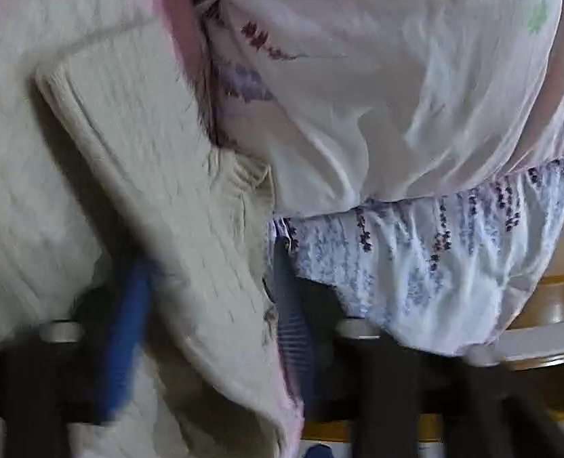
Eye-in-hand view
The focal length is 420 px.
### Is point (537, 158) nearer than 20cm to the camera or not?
No.

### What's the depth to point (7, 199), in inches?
About 3.2in.

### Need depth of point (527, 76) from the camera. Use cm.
About 21.0cm.

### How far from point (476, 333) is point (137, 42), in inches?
About 21.7in.

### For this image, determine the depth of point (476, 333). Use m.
About 0.519m.

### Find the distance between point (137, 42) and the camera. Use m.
About 0.119m.

